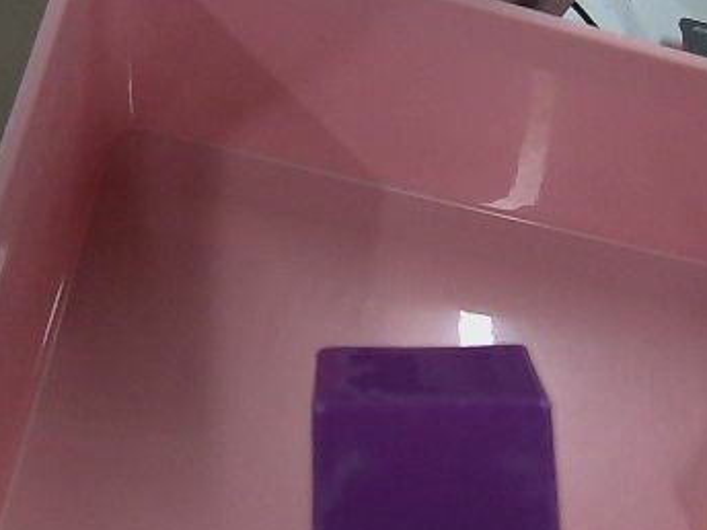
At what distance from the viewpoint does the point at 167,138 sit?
0.325m

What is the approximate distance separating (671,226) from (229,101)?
0.535ft

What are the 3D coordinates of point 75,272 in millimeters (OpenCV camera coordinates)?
(-87, 2, 301)

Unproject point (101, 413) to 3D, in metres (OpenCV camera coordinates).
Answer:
(-0.075, 0.044, 0.289)

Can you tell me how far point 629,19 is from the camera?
543mm

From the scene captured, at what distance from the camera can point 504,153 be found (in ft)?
1.027

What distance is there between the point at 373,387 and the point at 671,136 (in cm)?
19.6

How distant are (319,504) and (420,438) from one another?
16 millimetres

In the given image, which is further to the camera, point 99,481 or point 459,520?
point 99,481

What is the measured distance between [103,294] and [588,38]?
166mm

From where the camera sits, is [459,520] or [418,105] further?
[418,105]

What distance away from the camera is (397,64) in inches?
10.99

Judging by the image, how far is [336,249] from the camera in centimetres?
32.7

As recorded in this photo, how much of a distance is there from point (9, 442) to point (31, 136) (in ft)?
0.323

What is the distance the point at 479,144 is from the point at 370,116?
0.123 ft

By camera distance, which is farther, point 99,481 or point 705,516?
point 705,516

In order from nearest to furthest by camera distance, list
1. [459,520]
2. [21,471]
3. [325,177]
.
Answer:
[459,520] → [21,471] → [325,177]

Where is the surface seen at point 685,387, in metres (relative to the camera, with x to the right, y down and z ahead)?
(0.117, 0.043, 0.340)

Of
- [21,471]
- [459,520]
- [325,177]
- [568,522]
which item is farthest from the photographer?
[325,177]

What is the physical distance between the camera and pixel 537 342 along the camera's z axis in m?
0.333

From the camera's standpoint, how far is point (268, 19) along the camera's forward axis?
26.8cm

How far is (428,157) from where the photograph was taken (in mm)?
321

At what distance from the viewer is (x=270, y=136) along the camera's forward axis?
0.321m
